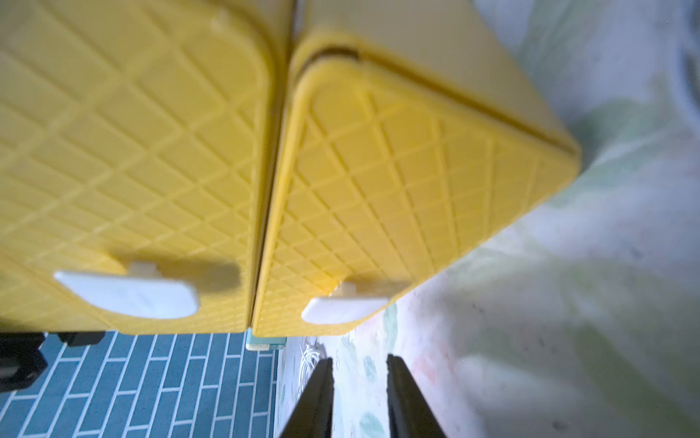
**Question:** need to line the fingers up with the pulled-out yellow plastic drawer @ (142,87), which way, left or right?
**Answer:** left

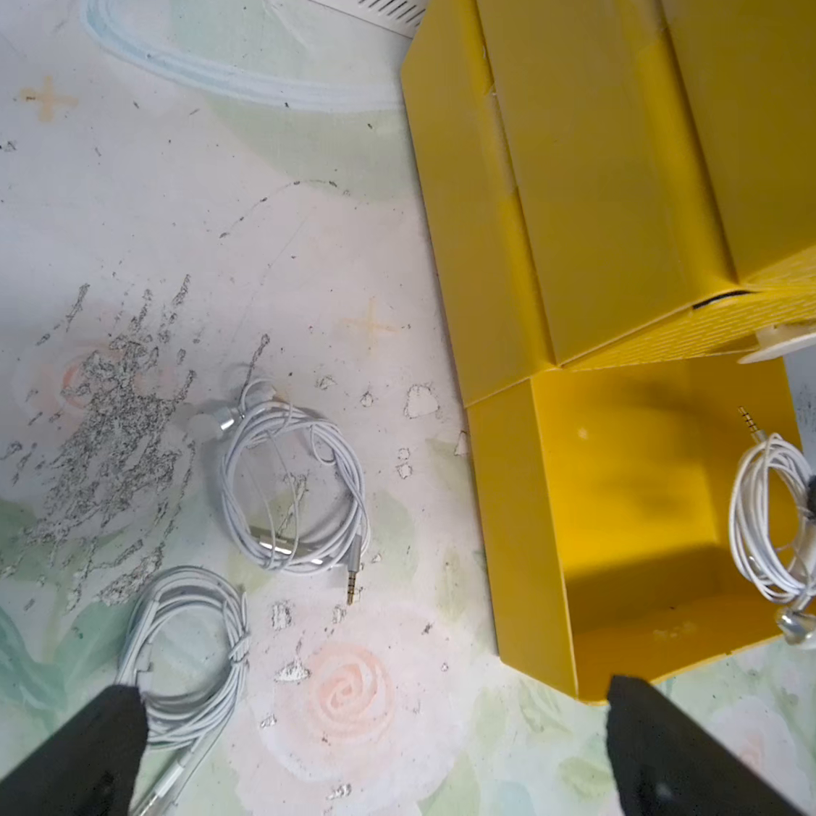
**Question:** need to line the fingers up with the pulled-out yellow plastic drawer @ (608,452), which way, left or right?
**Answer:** right

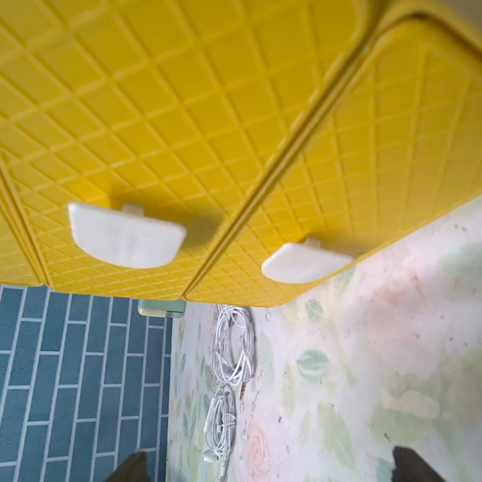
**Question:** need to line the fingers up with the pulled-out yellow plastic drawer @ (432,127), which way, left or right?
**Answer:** right

